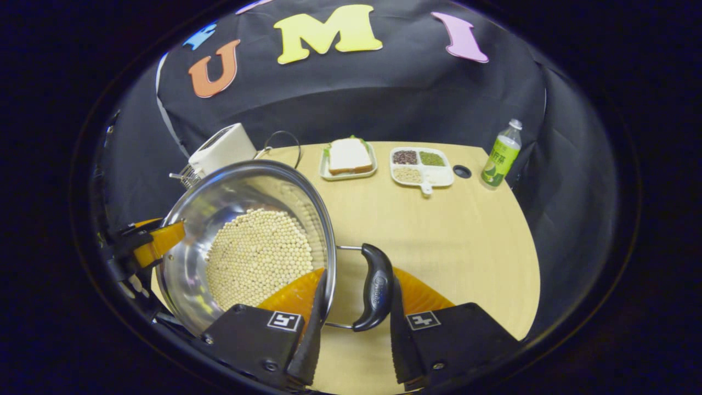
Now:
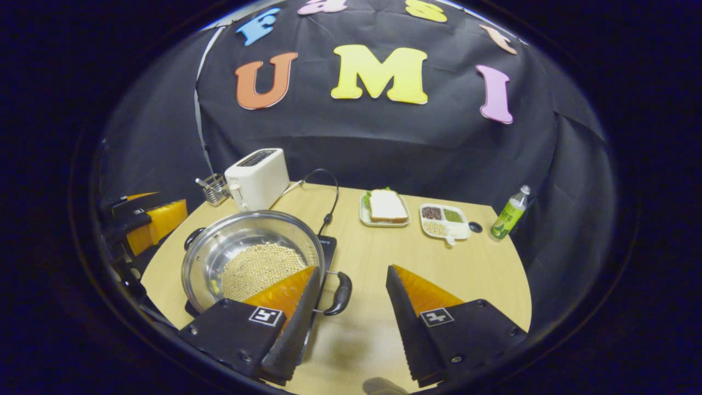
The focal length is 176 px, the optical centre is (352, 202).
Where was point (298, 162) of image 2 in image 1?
[262, 131]
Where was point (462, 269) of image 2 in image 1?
[443, 223]
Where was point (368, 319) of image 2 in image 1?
hidden
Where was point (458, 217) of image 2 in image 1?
[438, 160]
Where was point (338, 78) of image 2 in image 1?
[282, 46]
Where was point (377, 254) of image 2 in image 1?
[337, 213]
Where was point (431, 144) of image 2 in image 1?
[397, 87]
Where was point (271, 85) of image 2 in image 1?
[222, 71]
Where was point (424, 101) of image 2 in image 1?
[379, 46]
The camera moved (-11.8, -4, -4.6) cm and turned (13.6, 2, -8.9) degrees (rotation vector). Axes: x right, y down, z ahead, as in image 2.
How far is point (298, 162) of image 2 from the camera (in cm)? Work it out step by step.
In image 1: (262, 131)
Lens distortion: too large to triangulate
Depth: about 72.6 cm
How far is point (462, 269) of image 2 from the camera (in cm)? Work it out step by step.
In image 1: (443, 223)
Lens distortion: too large to triangulate
Depth: about 35.5 cm
